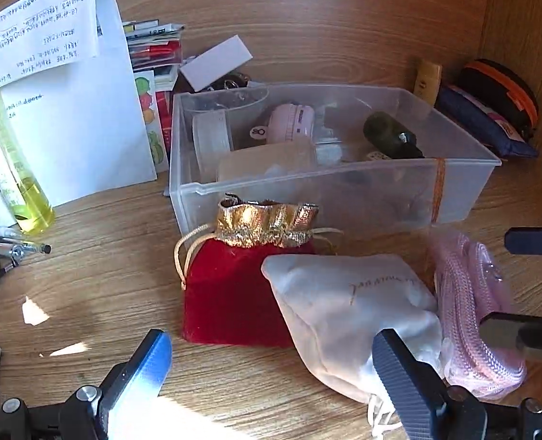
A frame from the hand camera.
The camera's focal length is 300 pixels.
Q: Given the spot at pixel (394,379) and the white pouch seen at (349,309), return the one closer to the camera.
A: The spot at pixel (394,379)
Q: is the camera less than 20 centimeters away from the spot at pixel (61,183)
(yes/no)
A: No
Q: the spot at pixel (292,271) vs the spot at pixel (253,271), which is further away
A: The spot at pixel (253,271)
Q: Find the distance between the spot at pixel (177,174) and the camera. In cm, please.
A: 15.0 centimeters
